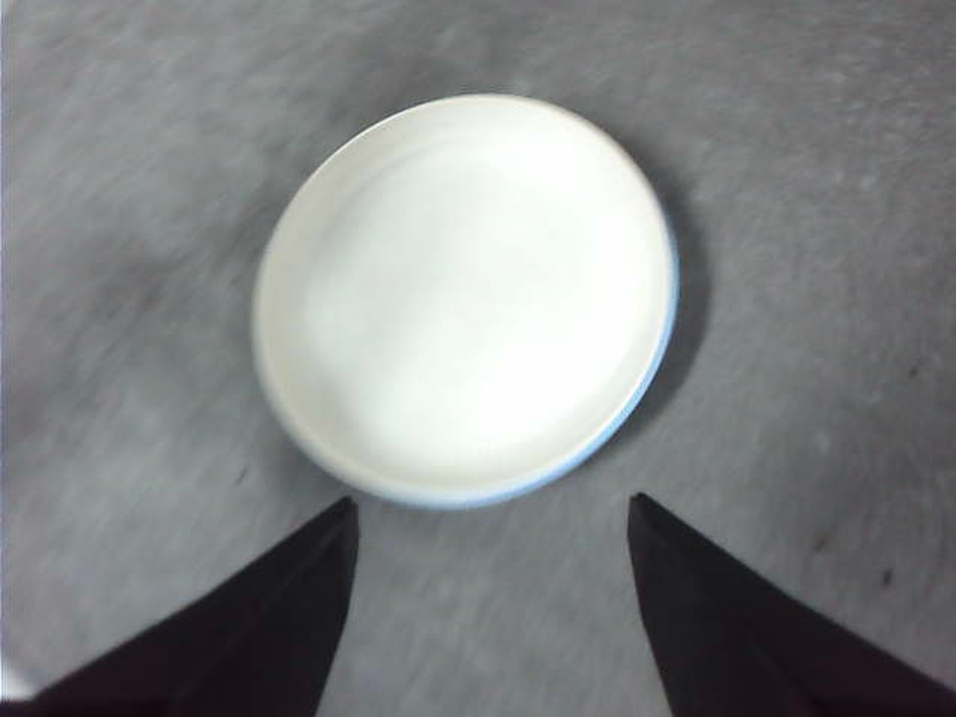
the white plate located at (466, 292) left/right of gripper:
Left
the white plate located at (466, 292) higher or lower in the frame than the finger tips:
Higher
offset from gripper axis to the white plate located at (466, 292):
Left: 0.012 m, down: 0.021 m
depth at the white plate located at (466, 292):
0.343 m
